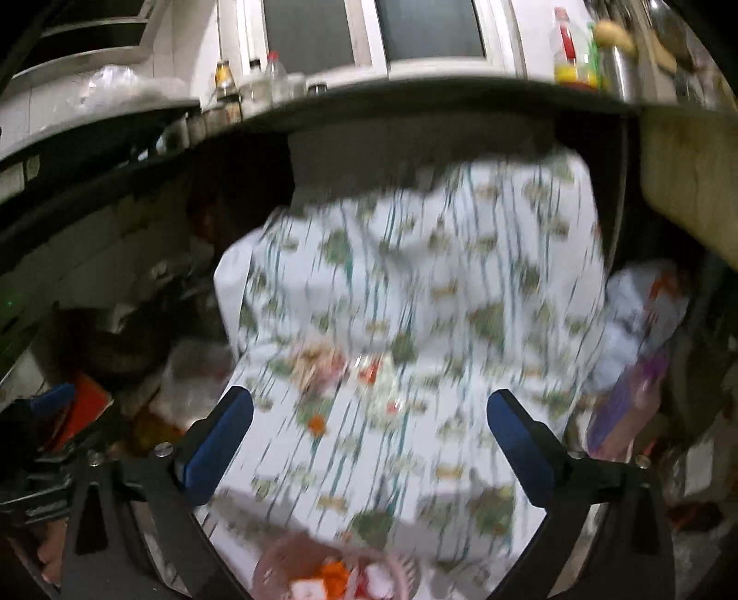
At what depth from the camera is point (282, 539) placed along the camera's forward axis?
0.858 feet

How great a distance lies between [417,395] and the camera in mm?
442

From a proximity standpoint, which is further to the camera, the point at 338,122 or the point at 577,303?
the point at 338,122

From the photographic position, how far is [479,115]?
0.524m

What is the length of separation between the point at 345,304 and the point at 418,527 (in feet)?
1.203

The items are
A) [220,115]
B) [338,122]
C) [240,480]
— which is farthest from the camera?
[338,122]

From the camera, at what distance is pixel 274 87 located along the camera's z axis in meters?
0.538

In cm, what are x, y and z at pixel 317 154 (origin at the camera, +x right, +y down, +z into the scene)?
(-13.9, -42.5, 69.5)

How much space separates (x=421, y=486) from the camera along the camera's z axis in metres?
0.310

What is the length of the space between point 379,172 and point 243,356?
51.4 cm

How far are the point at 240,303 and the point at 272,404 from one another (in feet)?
0.661

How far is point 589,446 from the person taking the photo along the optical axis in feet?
1.330

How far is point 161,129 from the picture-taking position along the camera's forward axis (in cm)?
34.2

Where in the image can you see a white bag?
(646, 296)

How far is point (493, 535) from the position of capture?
231mm

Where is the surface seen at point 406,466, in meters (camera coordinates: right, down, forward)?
(0.052, 0.215, 0.339)

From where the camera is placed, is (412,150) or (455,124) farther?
(412,150)

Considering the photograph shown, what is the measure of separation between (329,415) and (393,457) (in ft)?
0.424
